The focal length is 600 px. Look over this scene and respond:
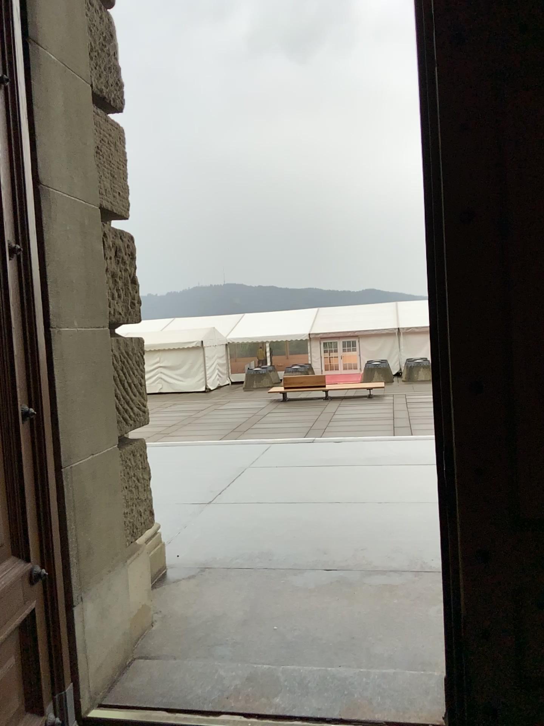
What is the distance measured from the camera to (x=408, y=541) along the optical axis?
12.3ft

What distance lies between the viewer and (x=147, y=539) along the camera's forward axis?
3168 millimetres

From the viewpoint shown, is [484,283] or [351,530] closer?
[484,283]

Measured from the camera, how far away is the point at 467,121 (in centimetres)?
181

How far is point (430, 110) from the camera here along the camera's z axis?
1875 millimetres

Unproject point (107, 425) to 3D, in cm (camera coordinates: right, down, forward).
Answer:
(-70, 27, 256)

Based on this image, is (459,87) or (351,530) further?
(351,530)

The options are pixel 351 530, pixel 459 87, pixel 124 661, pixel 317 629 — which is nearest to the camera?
pixel 459 87

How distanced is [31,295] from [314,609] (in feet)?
6.74

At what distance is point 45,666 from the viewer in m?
1.99

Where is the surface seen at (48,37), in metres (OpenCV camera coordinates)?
(-0.81, -1.17, 2.19)

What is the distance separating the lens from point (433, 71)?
6.10 feet

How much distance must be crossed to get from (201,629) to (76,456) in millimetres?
1175

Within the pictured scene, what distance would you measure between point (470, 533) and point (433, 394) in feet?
1.45

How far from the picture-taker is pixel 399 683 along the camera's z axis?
2.34 metres

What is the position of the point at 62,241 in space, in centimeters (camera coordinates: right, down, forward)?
(-78, -44, 224)

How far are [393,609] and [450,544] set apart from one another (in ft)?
4.04

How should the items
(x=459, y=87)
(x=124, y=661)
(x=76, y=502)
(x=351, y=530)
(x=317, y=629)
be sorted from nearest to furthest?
(x=459, y=87) → (x=76, y=502) → (x=124, y=661) → (x=317, y=629) → (x=351, y=530)

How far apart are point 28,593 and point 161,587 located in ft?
5.37

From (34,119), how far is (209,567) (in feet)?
8.79

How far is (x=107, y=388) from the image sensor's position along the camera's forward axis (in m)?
2.59

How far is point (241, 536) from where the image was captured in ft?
13.6
